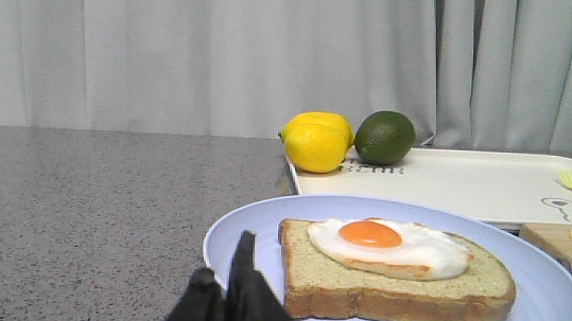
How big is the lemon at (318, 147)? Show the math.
True size ≈ 7.2 cm
Edge pixels: (284, 147), (347, 147)
Size in the image = 347 - 284 = 63 px
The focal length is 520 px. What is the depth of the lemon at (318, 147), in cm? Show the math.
Distance from the camera = focal length · true size / size in the image = 520 · 7.2 / 63 = 59.4 cm
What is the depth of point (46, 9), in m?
0.72
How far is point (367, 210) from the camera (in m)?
0.43
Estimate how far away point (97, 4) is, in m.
0.72
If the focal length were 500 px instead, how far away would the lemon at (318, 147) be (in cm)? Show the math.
Distance from the camera = focal length · true size / size in the image = 500 · 7.2 / 63 = 57.1 cm
